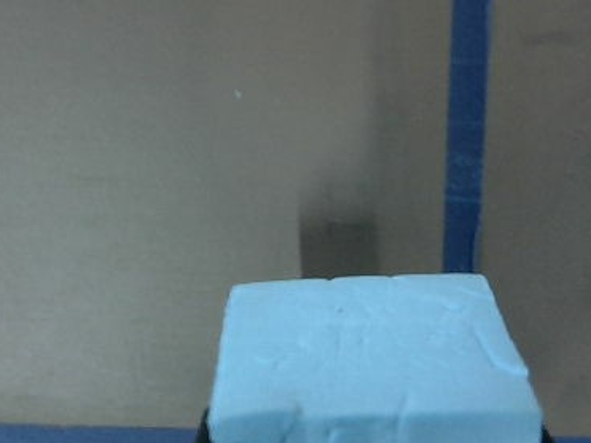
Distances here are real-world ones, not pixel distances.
Question: Can you measure point 230,214 to point 249,26? Write numbers in words.
Answer: Five centimetres

Question: Distance from camera to point 336,300 minus distance to point 408,372: what is it? Write numbers in words.
Answer: Three centimetres

Question: Could you check if point 11,266 is closer to the camera than 37 centimetres? (yes/no)
Answer: Yes

Question: Find the distance between point 249,26 and the camera. Write numbers in words.
Answer: Nineteen centimetres

Question: Estimate the true distance between point 11,266 and point 336,300. Write numbers in words.
Answer: Ten centimetres

Question: I want to know how far point 324,31 is from the camera. Write numbers in words.
Answer: Nineteen centimetres

